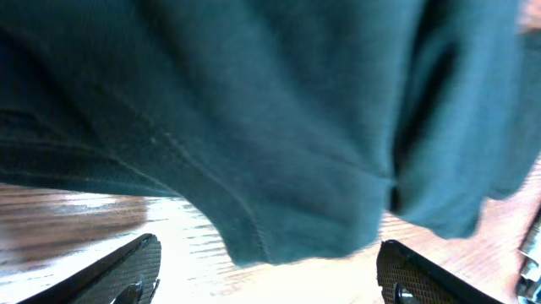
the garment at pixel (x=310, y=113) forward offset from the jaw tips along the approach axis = 1.6 cm
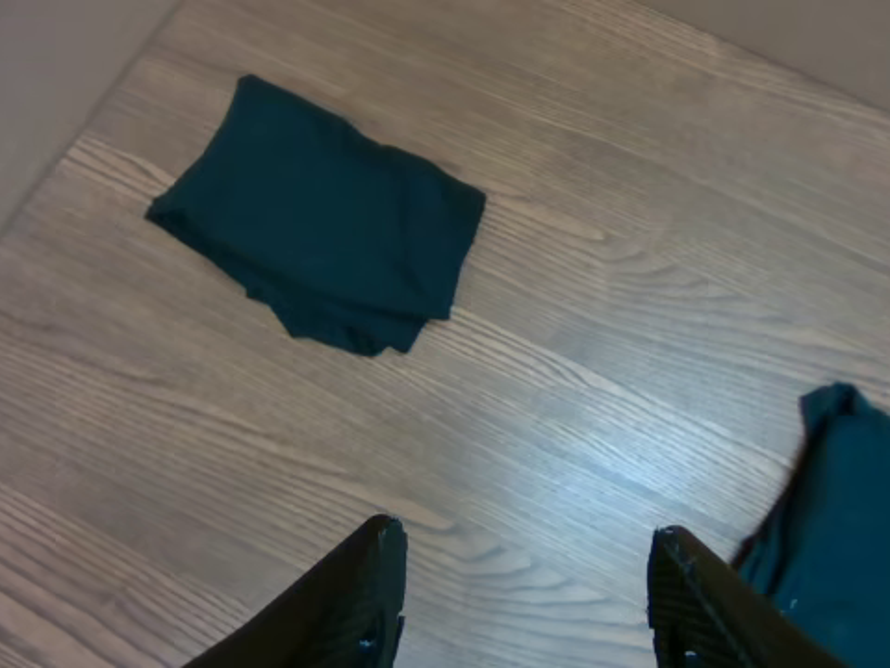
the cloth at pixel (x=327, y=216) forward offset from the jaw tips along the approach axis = 39.9 cm
